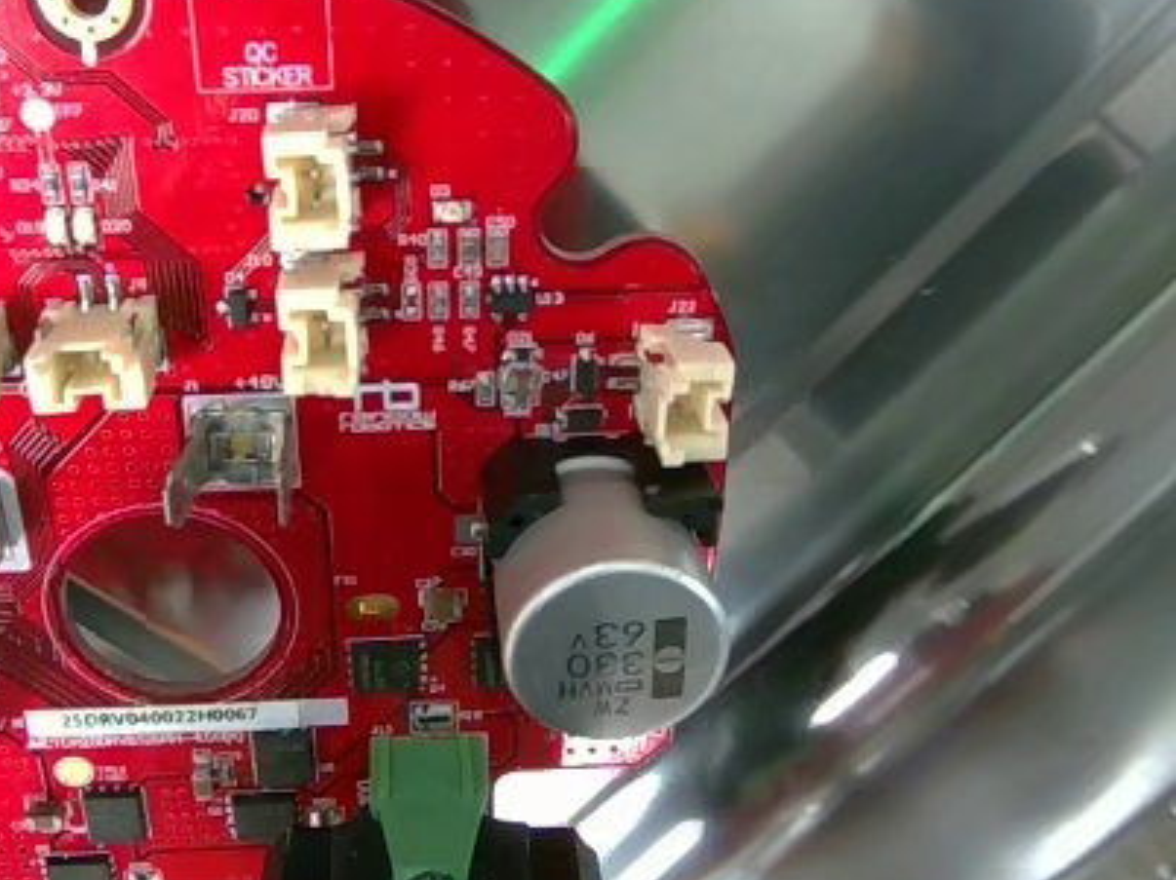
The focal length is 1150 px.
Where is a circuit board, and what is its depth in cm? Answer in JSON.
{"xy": [194, 369], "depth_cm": 9.4}
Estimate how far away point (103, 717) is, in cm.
10.8
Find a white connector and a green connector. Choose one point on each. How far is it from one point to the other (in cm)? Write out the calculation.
White connector: at (686, 396), depth ~ 9.6 cm
Green connector: at (431, 784), depth ~ 10.5 cm
Offset across the image ~ 4.2 cm
Depth offset = 10.5 - 9.6 = 0.9 cm
Total distance = sqrt(offset across the image**2 + depth offset**2) = sqrt(4.2**2 + 0.9**2) = 4.3 cm
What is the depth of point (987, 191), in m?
0.115
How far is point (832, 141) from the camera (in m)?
0.111
